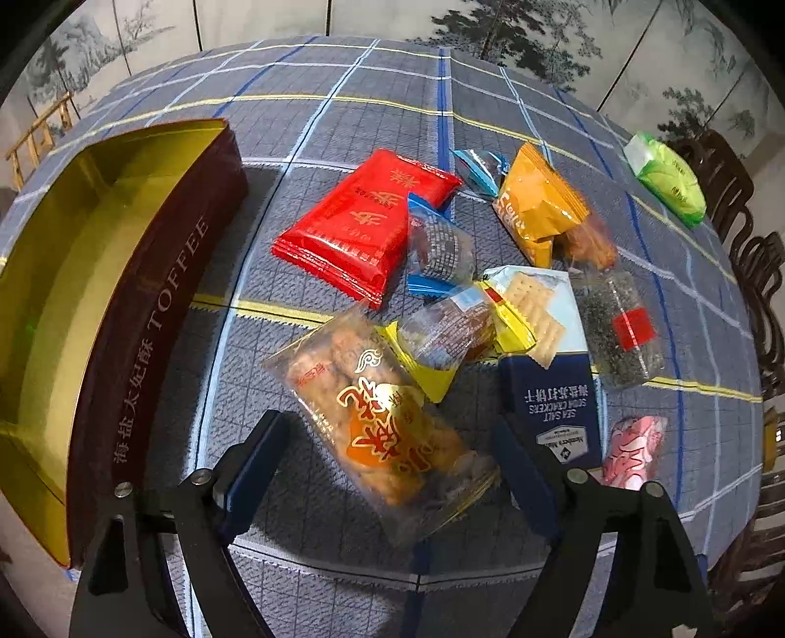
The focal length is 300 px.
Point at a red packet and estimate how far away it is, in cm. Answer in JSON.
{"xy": [350, 240], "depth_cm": 13.8}
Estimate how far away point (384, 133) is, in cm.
19.5
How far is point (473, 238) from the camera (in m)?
0.166
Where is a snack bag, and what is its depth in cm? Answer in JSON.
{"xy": [412, 468], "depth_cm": 10.3}
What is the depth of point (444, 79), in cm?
25.9
